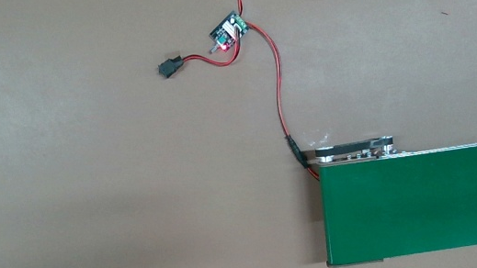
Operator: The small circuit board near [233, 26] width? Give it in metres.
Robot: 0.035 m
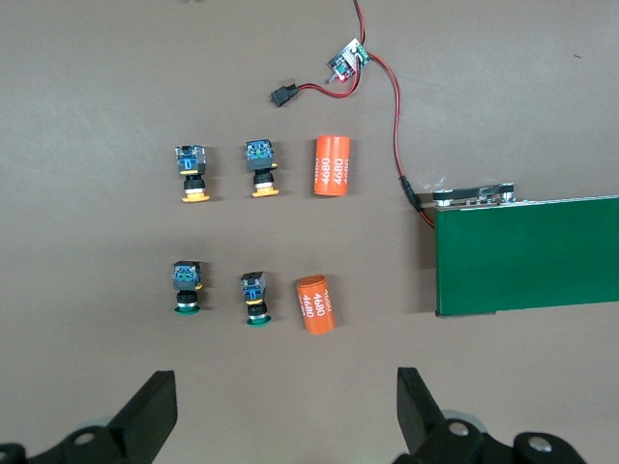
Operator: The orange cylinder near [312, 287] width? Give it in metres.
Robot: 0.045 m
